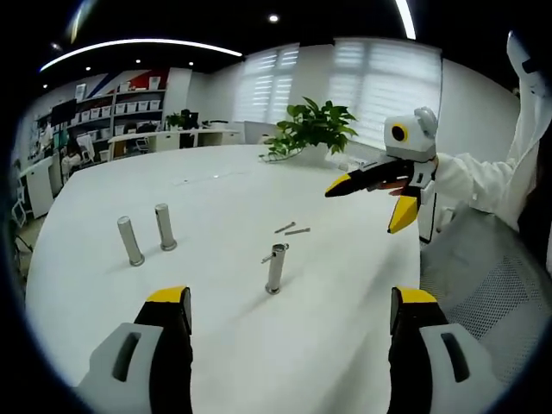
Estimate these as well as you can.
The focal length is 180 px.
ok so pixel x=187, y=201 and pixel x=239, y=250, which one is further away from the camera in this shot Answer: pixel x=187, y=201
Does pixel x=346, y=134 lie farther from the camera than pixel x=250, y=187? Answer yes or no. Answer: yes
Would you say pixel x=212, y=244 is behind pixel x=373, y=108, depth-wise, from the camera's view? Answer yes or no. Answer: no
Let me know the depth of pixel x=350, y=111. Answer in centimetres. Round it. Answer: 215 cm
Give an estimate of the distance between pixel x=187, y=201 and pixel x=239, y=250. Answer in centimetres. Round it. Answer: 20 cm
